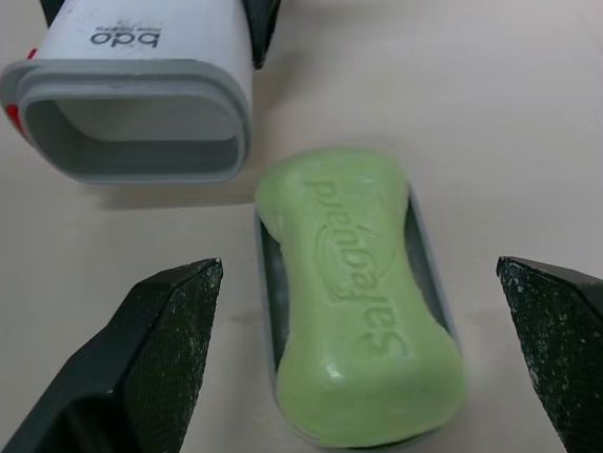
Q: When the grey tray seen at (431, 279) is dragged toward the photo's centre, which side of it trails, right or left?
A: right
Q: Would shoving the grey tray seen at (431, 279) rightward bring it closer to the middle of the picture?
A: no
